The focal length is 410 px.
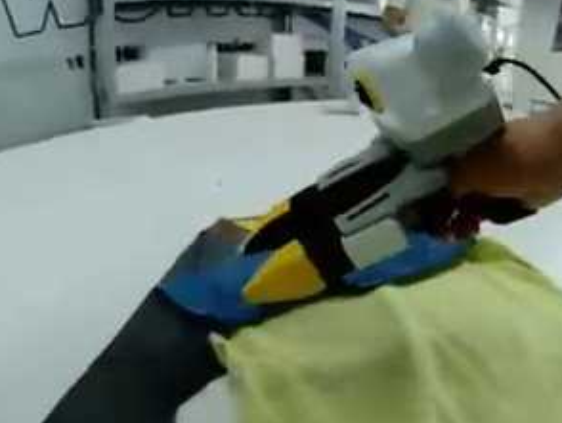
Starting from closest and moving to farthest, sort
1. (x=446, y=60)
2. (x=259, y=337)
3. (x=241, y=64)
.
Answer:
(x=446, y=60), (x=259, y=337), (x=241, y=64)

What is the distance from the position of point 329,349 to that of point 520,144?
0.19m

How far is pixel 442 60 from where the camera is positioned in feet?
0.60

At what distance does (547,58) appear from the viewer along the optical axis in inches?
165.74

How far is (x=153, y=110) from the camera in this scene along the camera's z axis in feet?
8.29

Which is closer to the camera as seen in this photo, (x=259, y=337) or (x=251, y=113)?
(x=259, y=337)

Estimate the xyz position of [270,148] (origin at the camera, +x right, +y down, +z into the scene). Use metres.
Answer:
(-0.019, -0.119, 0.759)

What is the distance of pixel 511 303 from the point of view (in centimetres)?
32.7

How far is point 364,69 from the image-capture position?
8.10 inches

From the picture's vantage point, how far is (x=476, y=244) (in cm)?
40.0

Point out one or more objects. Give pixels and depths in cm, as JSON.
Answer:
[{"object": "white table", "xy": [37, 238], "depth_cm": 42.5}]

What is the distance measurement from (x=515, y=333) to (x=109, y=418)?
0.31 metres

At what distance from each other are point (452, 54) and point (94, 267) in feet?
1.16

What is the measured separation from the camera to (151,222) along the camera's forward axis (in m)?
0.46

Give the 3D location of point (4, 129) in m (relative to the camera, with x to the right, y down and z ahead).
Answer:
(-0.950, -0.325, 1.159)

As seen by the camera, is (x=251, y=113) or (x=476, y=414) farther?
(x=251, y=113)

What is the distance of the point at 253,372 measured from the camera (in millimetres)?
244

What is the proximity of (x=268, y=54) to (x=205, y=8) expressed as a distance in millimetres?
633
